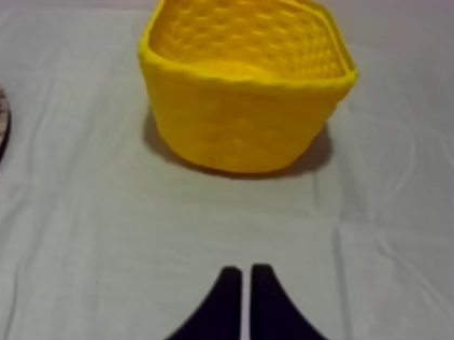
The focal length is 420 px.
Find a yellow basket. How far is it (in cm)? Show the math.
Position in the image: (241, 109)
Edges: (146, 86), (351, 86)
Size in pixels = 351 - 146 = 205 px
Real size ≈ 15.9 cm
Depth = focal length · real size / size in pixels = 420 · 15.9 / 205 = 32.6 cm
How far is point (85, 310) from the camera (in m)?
0.259
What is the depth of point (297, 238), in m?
0.335
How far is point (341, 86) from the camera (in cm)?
30.8
